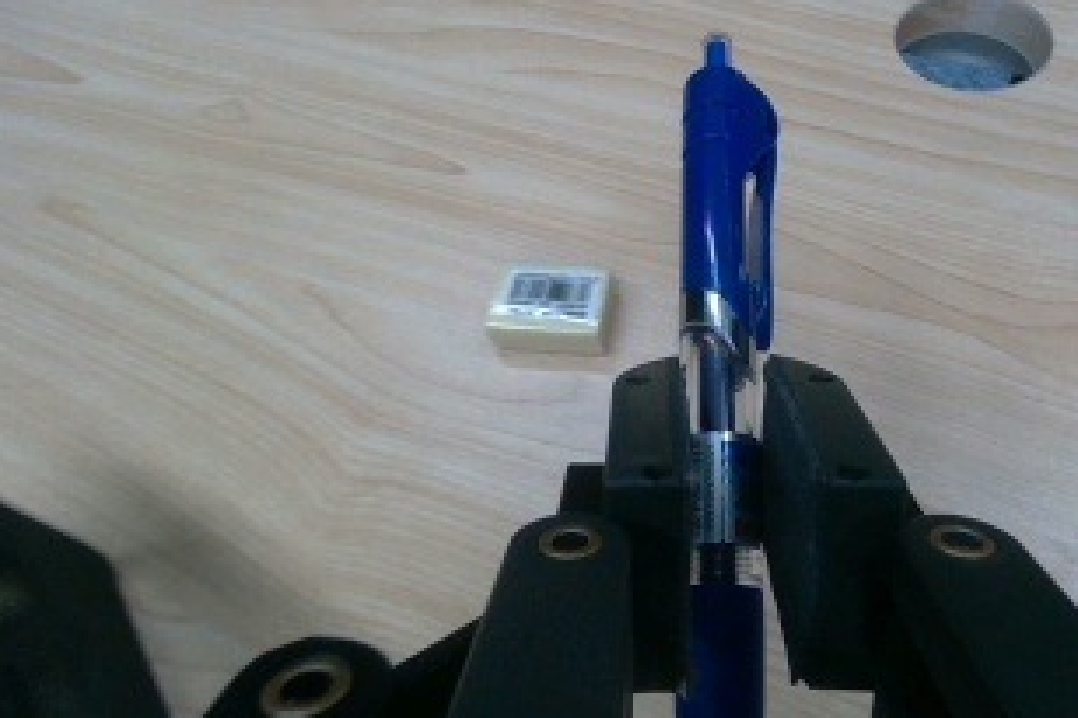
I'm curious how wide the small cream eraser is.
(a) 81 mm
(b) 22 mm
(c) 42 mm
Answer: (b)
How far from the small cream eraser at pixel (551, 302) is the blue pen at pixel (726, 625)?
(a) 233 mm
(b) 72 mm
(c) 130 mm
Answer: (c)
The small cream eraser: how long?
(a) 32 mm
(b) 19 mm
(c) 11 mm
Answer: (a)
